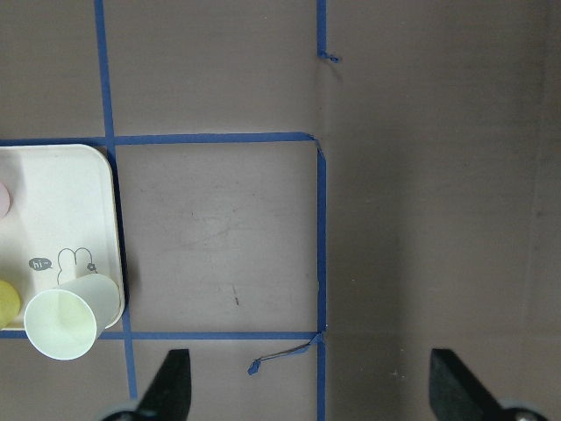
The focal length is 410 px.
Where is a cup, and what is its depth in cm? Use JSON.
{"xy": [67, 316], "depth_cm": 47.5}
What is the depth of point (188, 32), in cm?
44.0
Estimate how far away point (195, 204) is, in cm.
47.3
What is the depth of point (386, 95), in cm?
44.4
